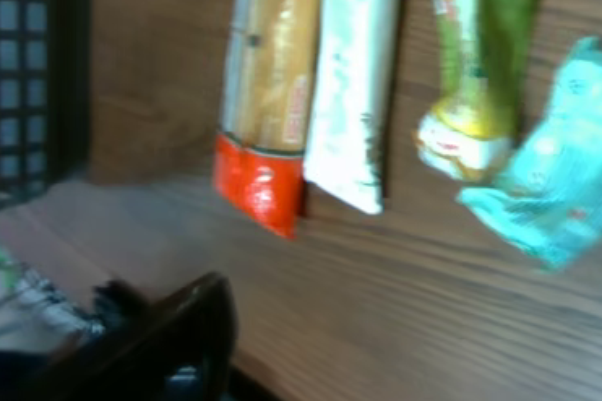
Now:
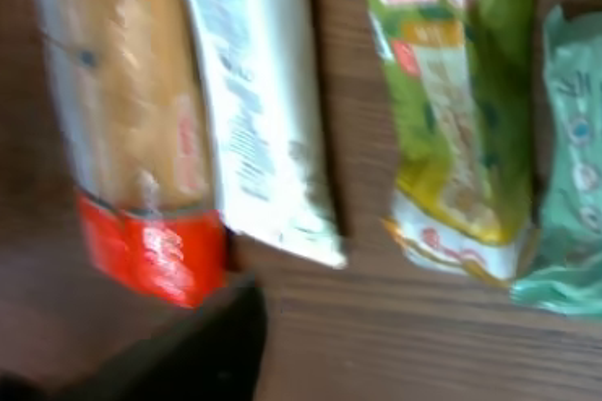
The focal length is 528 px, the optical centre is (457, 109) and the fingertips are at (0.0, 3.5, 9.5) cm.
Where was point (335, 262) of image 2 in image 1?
[373, 211]
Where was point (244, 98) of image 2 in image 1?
[341, 80]
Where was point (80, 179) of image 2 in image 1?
[224, 123]
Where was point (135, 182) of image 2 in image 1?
[259, 128]
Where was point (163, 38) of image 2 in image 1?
[301, 35]
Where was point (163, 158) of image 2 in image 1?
[280, 114]
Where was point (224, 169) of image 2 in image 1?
[316, 132]
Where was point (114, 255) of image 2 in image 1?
[232, 181]
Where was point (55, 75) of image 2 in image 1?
[231, 51]
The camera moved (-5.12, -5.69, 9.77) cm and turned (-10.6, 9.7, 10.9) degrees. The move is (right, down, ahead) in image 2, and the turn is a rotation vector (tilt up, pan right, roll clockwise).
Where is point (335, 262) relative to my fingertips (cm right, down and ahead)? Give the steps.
In image 1: (373, 211)
Lens distortion: small
With the camera's turn undone = (373, 211) rotated by (10.6, -9.7, -10.9) degrees = (293, 137)
Disparity in y = 137 − 262 = -125 px
Pixels from centre = 137 − 109 = 28 px
Depth = (focal length × move down − pixels from centre × move ahead) ÷ disparity = (528 × (-5.69) − 28 × 9.77) ÷ (-125) = (-3004.32 − 273.56) ÷ (-125) = -3277.88 ÷ (-125) = 26.2 cm
Right of the camera = (x − centre x) × depth ÷ focal length = (335 − 457) × 26.2 ÷ 528 = -6.1 cm
Down from the camera = (y − centre y) × depth ÷ focal length = (262 − 109) × 26.2 ÷ 528 = 7.6 cm
Offset = (right, down, depth) − fingertips = (-6.1, 7.6, 26.2) − (0.0, 3.5, 9.5) = (-6.1, 4.1, 16.7) cm
Is that point where the fingertips would close? no
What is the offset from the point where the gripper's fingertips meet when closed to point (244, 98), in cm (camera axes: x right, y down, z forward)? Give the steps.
In image 1: (341, 80)
Lens distortion: small
With the camera's turn undone = (341, 80) rotated by (10.6, -9.7, -10.9) degrees = (225, 9)
Disparity in y = 9 − 98 = -89 px
Pixels from centre = 9 − 109 = -100 px
Depth = (focal length × move down − pixels from centre × move ahead) ÷ disparity = (528 × (-5.69) − (-100) × 9.77) ÷ (-89) = (-3004.32 − (-977)) ÷ (-89) = -2027.32 ÷ (-89) = 22.8 cm
Right of the camera = (x − centre x) × depth ÷ focal length = (244 − 457) × 22.8 ÷ 528 = -9.2 cm
Down from the camera = (y − centre y) × depth ÷ focal length = (98 − 109) × 22.8 ÷ 528 = -0.5 cm
Offset = (right, down, depth) − fingertips = (-9.2, -0.5, 22.8) − (0.0, 3.5, 9.5) = (-9.2, -4.0, 13.3) cm
Is that point where the fingertips would close? no
